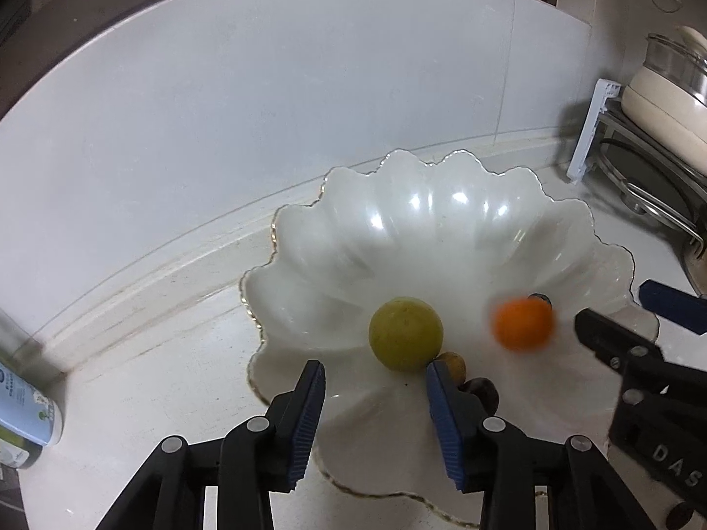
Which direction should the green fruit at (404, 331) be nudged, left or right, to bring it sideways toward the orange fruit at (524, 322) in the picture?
Right
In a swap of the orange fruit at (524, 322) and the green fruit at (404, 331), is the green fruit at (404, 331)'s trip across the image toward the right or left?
Right
